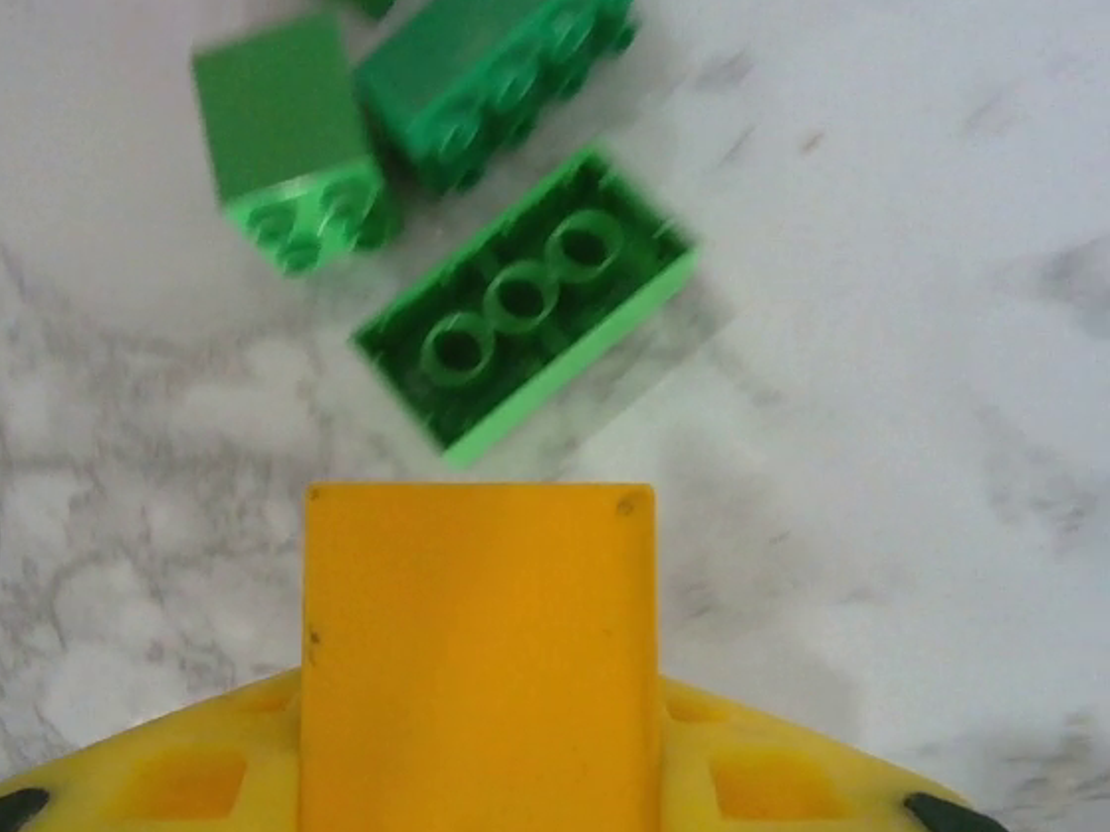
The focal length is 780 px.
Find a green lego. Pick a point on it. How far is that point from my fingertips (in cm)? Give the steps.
Where the fingertips would meet: pixel (480, 717), depth ≈ 9.3 cm
Green lego: pixel (478, 345), depth ≈ 15.4 cm
Forward = object depth - fingertip depth = 15.4 - 9.3 = 6.1 cm
Right of the fingertips ≈ 0.0 cm
Down from the fingertips ≈ -5.0 cm
Total distance = sqrt(forward^2 + right^2 + down^2) = sqrt(6.1^2 + 0.0^2 + (-5.0)^2) = 7.9 cm
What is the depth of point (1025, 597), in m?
0.149
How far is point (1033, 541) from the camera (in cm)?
15.1
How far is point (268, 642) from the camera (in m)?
0.166
